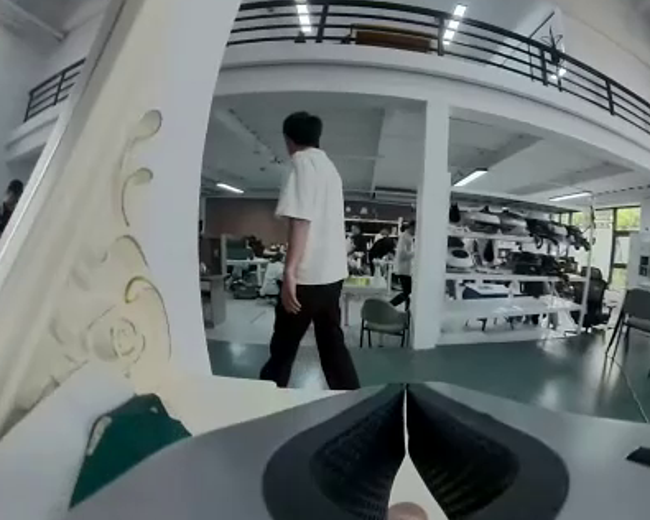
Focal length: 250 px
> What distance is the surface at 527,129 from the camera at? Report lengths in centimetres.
roughly 177.6 cm
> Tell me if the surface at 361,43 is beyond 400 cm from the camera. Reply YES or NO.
NO
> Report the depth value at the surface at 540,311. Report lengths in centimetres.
roughly 195.5 cm
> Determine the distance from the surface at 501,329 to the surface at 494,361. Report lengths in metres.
roughly 1.163 m
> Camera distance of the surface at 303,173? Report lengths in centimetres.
roughly 106.4 cm
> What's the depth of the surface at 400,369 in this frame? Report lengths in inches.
roughly 72.3 in
